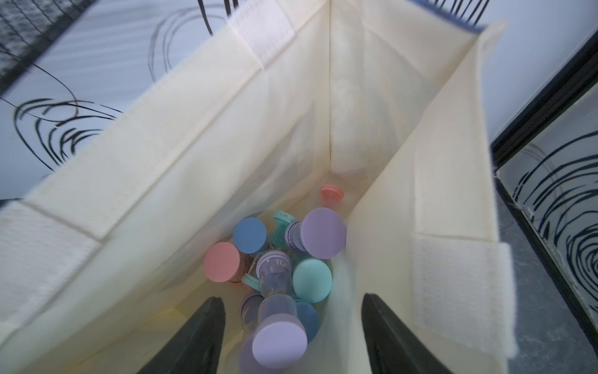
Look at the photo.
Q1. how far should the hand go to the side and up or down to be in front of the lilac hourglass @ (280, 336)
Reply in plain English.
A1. Lining the jaws up with the lilac hourglass @ (280, 336) requires a translation of 1.1 centimeters to the left and 8.1 centimeters down.

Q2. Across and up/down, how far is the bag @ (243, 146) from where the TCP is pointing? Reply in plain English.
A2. The gripper is lined up with the bag @ (243, 146) once it moves 4.0 centimeters to the left and 4.1 centimeters up.

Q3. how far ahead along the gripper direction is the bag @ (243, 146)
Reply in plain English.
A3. Projected onto the approach axis, the distance from the fingertips to the bag @ (243, 146) comes to 9.3 centimeters.

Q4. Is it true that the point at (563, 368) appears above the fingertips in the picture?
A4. No.

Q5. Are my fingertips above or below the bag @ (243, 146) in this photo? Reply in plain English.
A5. The fingertips appear below the bag @ (243, 146) in the photo.

